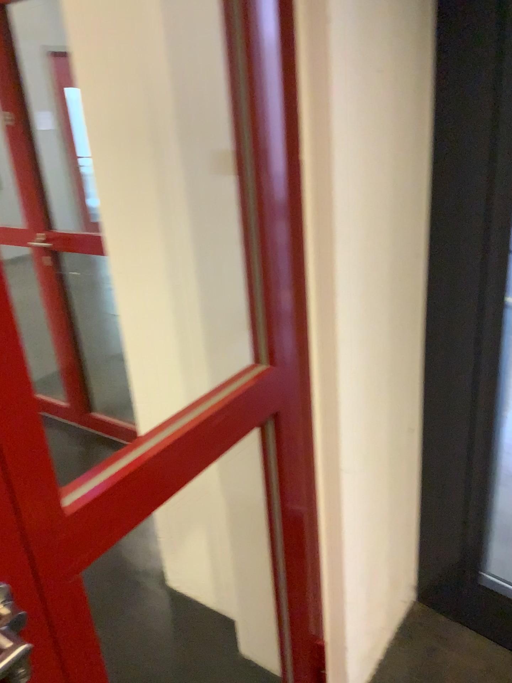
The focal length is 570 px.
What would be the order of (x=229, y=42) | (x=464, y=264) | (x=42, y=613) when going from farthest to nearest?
(x=464, y=264)
(x=229, y=42)
(x=42, y=613)

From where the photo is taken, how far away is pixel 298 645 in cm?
135

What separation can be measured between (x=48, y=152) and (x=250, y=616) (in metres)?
2.01

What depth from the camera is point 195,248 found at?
49.1 inches

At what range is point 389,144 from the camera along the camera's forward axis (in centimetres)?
119

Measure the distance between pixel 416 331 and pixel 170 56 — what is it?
2.78 ft

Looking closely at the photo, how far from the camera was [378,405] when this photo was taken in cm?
129

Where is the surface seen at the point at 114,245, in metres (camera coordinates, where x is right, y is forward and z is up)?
(-0.37, 1.51, 0.24)

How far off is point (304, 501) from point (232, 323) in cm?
42

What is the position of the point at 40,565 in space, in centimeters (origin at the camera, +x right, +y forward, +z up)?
(-26, 69, -28)

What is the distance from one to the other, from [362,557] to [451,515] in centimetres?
34

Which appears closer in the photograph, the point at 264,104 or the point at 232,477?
the point at 264,104

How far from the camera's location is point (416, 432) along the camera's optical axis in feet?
5.12

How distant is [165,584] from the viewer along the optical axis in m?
2.03

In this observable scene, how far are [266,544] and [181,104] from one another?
100 cm

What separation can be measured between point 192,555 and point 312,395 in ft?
3.29

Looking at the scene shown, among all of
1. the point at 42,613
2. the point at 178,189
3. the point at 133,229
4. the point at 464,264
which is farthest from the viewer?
the point at 133,229

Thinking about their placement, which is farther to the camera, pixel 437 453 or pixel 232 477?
pixel 437 453

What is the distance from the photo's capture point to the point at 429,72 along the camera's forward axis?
1218 mm

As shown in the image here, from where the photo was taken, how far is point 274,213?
3.37 ft

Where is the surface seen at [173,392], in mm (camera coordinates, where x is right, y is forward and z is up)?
(-221, 1538, -158)

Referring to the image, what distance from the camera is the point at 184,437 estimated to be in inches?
34.9

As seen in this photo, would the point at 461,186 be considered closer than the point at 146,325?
Yes
